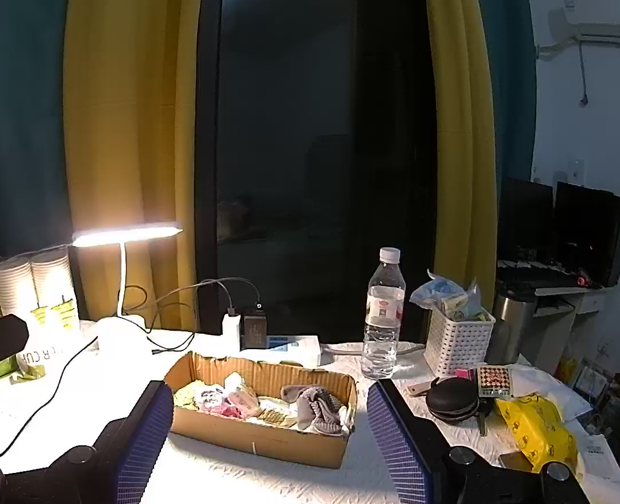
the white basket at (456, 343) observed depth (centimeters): 56.7
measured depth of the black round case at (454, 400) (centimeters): 46.2
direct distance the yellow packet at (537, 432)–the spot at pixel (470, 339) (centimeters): 22.1
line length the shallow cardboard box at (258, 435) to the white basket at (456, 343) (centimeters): 37.6
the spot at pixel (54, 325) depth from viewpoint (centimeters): 48.3
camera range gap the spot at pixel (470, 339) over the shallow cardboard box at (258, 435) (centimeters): 19.0
